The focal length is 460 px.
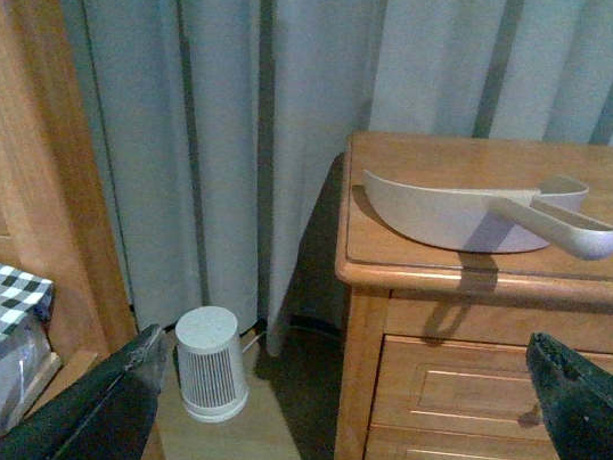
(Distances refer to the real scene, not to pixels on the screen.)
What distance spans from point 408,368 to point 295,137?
0.406 metres

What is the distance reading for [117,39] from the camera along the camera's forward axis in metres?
0.676

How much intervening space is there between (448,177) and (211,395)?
564 mm

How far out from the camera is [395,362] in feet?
1.619

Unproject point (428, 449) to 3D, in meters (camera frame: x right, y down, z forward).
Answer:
(0.157, 0.280, 0.567)

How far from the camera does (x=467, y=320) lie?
1.479 ft

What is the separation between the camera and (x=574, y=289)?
407mm

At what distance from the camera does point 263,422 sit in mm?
838

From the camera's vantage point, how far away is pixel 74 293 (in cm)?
37.7

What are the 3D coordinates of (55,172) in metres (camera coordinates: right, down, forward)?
(-0.181, -0.041, 0.327)

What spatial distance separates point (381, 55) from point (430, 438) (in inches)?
22.00

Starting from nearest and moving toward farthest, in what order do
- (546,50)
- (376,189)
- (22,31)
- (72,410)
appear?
(72,410) < (22,31) < (376,189) < (546,50)

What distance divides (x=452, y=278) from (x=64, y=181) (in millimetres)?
334

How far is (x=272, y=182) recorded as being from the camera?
30.95 inches

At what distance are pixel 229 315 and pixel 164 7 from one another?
527 mm

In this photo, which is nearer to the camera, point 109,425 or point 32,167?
point 109,425

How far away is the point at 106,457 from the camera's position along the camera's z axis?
0.077 metres

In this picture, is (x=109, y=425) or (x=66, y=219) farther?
(x=66, y=219)

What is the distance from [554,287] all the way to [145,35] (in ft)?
2.113

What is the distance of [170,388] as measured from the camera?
908 millimetres

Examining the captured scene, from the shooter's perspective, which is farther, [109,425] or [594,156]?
[594,156]

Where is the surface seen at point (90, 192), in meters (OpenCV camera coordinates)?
(-0.184, -0.032, 0.387)

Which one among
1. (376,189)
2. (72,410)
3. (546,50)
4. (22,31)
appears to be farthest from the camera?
(546,50)
